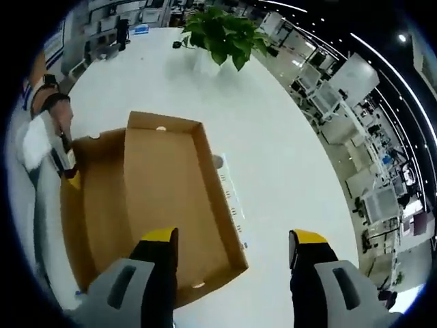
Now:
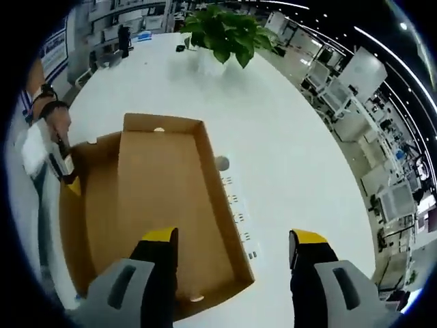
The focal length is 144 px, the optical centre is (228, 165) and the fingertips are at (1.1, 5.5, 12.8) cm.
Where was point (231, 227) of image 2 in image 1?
[227, 220]
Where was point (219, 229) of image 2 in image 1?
[215, 221]
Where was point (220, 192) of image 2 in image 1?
[217, 188]
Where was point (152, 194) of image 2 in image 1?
[156, 189]
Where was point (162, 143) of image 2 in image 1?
[164, 141]
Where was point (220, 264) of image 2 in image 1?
[217, 253]
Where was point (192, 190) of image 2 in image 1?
[192, 186]
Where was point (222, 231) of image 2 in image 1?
[218, 224]
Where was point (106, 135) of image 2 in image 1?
[109, 131]
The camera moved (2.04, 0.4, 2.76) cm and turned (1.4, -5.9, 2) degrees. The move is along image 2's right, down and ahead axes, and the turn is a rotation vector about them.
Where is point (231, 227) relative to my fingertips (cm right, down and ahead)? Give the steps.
Match in image 1: (227, 220)
Lens distortion: small
With the camera's turn undone = (227, 220) rotated by (-1.4, 5.9, -2) degrees = (244, 224)
Parallax in x = 244 - 231 = 13 px
Pixels from centre = 244 - 228 = 16 px
Depth = (focal length * move right - pixels from centre * move ahead) / parallax = (144 * 2.04 - 16 * 2.76) / 13 = (293.76 - 44.16) / 13 = 249.6 / 13 = 19.2 cm
Right of the camera ≈ 0.5 cm
Down from the camera ≈ 8.7 cm
From the fingertips = (right, down, depth) - fingertips = (0.5, 8.7, 19.2) - (1.1, 5.5, 12.8) = (-0.6, 3.2, 6.4) cm
Would closing now pinch that exact spot? no
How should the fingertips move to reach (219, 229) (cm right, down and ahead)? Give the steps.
Match in image 1: (215, 221)
Lens distortion: small
With the camera's turn undone = (215, 221) rotated by (-1.4, 5.9, -2) degrees = (232, 225)
Parallax in x = 232 - 219 = 13 px
Pixels from centre = 232 - 228 = 4 px
Depth = (focal length * move right - pixels from centre * move ahead) / parallax = (144 * 2.04 - 4 * 2.76) / 13 = (293.76 - 11.04) / 13 = 282.72 / 13 = 21.7 cm
Right of the camera ≈ -1.4 cm
Down from the camera ≈ 10.3 cm
From the fingertips = (right, down, depth) - fingertips = (-1.4, 10.3, 21.7) - (1.1, 5.5, 12.8) = (-2.5, 4.8, 8.9) cm
Would closing now pinch that exact spot? no
